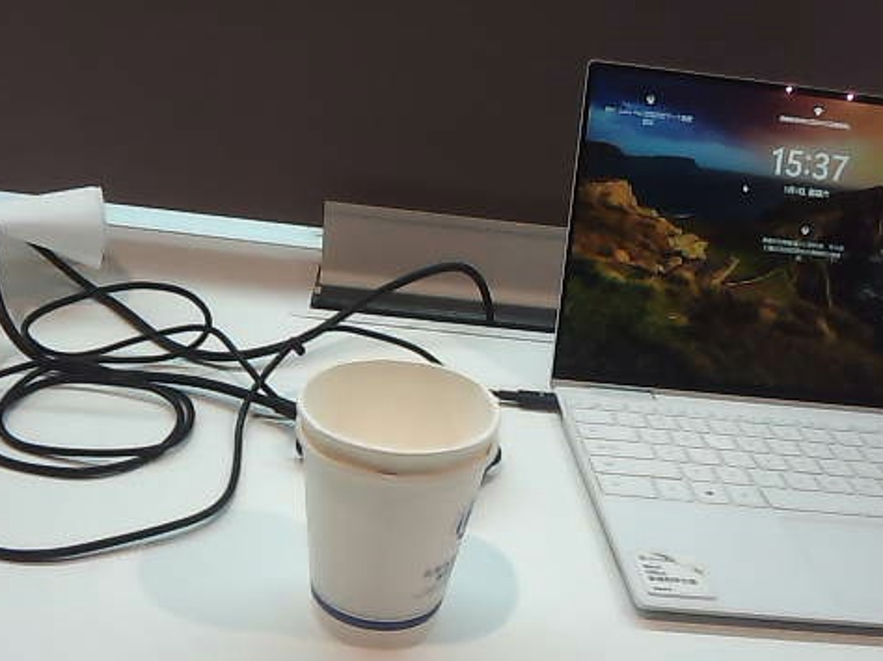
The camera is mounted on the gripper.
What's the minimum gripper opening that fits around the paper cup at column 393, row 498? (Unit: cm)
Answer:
Somewhere near 6.0cm.
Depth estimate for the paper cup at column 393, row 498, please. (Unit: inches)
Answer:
The camera is 11.2in from the paper cup at column 393, row 498.
